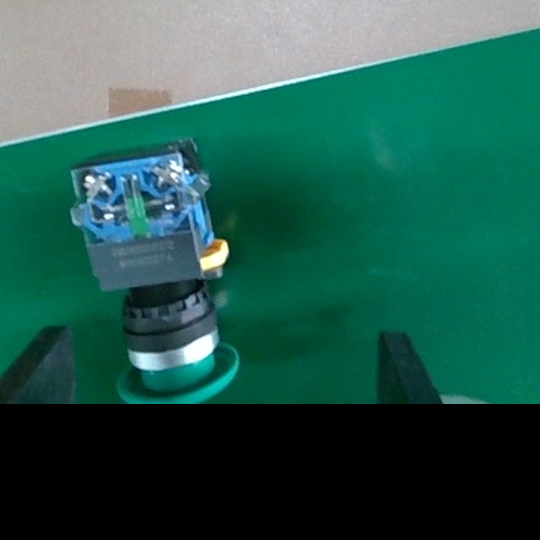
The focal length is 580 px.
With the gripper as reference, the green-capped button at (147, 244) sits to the left.
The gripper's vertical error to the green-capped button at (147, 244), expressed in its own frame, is 3.3 cm up.
